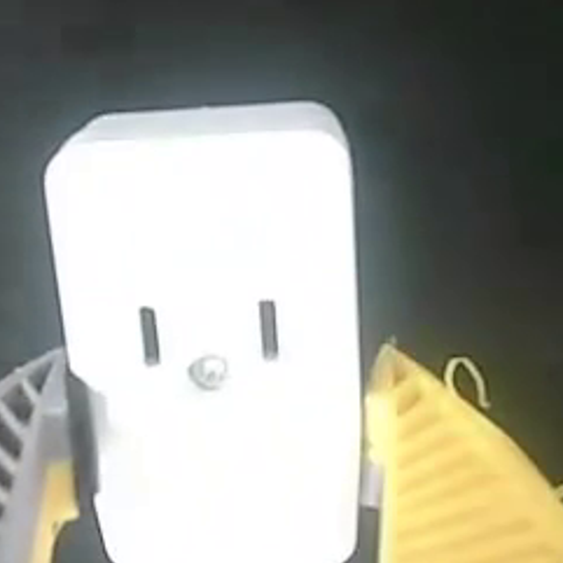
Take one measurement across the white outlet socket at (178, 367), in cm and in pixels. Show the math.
True span ≈ 3.2 cm
Edges: (72, 374), (359, 356)
Span in pixels = sqrt((359 - 72)^2 + (374 - 356)^2) = 288 px
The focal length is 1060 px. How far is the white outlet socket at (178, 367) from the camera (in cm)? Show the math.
Depth = focal length * true span / span in pixels = 1060 * 3.2 / 288 = 11.8 cm
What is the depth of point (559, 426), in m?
0.131
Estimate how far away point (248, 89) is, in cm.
11.8
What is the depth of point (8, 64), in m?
0.118
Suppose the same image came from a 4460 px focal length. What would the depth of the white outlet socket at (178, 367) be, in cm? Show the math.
Depth = focal length * true span / span in pixels = 4460 * 3.2 / 288 = 49.6 cm
